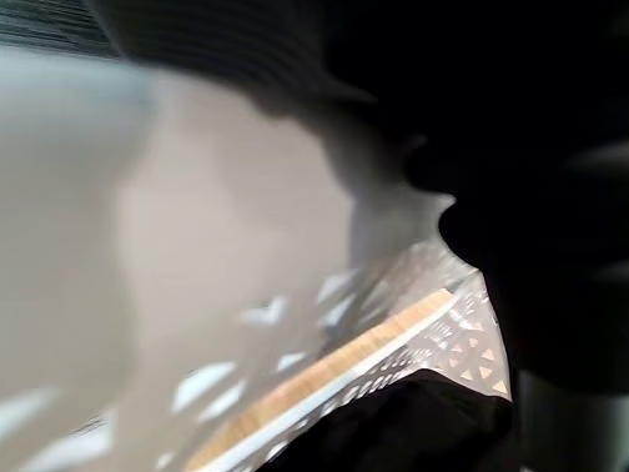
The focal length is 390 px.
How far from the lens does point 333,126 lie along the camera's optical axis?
0.068m

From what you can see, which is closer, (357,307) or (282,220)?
(282,220)

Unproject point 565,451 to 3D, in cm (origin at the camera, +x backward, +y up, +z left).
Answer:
(-6.3, -3.7, -4.3)

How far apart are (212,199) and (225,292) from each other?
0.056 feet

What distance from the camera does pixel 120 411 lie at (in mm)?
64

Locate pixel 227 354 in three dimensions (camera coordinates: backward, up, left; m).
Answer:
(-0.075, -0.023, 0.017)

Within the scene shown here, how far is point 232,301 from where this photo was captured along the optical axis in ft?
0.228

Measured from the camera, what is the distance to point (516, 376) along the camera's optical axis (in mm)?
71

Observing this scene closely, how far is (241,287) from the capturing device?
0.070 meters

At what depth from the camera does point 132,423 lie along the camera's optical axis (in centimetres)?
6.8

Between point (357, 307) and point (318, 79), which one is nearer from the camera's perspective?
point (318, 79)

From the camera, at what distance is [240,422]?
0.097 m

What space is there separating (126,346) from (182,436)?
0.110 ft

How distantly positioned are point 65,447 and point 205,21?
0.073m

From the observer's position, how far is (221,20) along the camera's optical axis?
69 mm

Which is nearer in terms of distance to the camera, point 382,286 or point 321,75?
point 321,75

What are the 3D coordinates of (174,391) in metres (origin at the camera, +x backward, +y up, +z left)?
(-0.071, -0.029, 0.026)

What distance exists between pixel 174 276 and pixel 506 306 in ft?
0.181

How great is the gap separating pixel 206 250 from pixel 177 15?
4.1cm

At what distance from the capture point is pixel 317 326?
0.312ft
